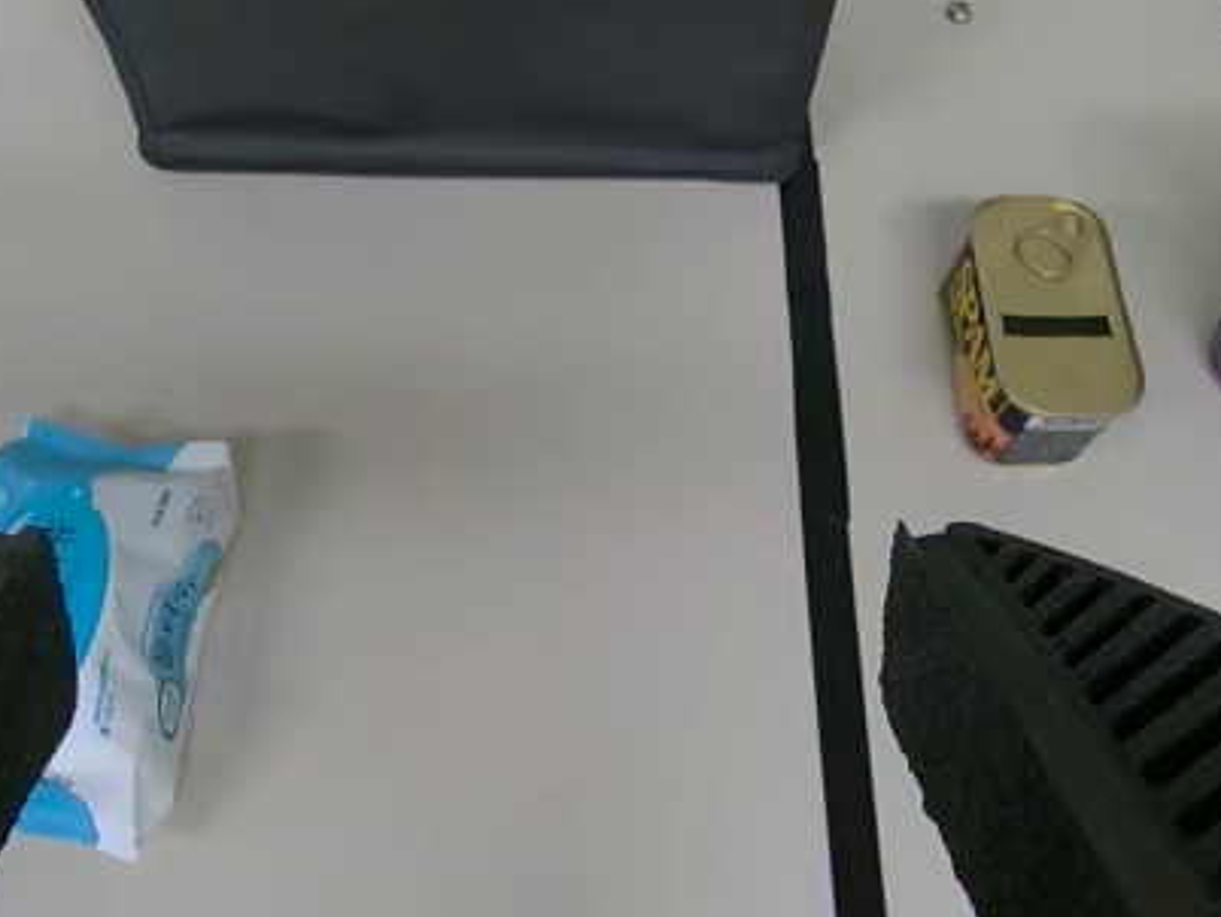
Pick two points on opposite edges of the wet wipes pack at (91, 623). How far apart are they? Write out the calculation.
True span ≈ 13.8 cm
Edge pixels: (56, 838), (121, 448)
Span in pixels = √((121 - 56)² + (838 - 448)²) = 395 px
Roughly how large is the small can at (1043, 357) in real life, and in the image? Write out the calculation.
True span ≈ 10.9 cm
Edge pixels: (1012, 199), (1064, 461)
Span in pixels = √((1064 - 1012)² + (461 - 199)²) = 267 px
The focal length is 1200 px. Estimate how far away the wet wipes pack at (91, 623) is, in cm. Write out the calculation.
Distance from the camera = focal length × true span / span in pixels = 1200 × 13.8 / 395 = 41.9 cm
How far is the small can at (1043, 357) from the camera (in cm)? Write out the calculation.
Distance from the camera = focal length × true span / span in pixels = 1200 × 10.9 / 267 = 49.0 cm
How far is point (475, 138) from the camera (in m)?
0.525
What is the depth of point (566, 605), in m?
0.453
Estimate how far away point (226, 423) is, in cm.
48.4
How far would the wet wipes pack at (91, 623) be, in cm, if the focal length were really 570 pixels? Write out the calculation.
Distance from the camera = focal length × true span / span in pixels = 570 × 13.8 / 395 = 19.9 cm
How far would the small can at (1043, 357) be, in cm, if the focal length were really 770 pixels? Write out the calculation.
Distance from the camera = focal length × true span / span in pixels = 770 × 10.9 / 267 = 31.4 cm
